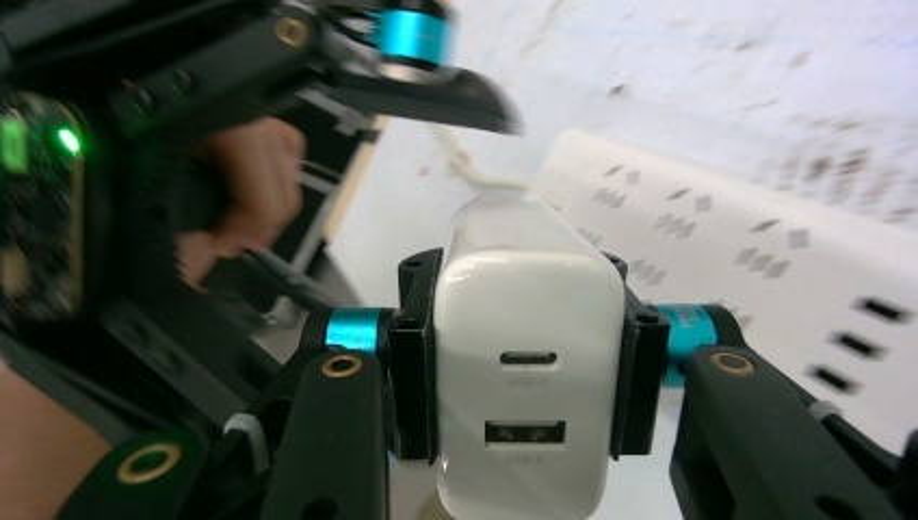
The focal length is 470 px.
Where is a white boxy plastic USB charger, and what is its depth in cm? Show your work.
Location: (531, 289)
Edges: (438, 360), (618, 360)
Apparent size = 618 − 438 = 180 px
Real size ≈ 3.0 cm
Distance from the camera = focal length × real size / apparent size = 470 × 3.0 / 180 = 7.8 cm
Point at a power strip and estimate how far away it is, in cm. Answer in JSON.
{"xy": [724, 243], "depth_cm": 19.9}
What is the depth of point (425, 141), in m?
0.471
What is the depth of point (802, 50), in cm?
22.7
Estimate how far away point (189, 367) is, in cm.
10.9
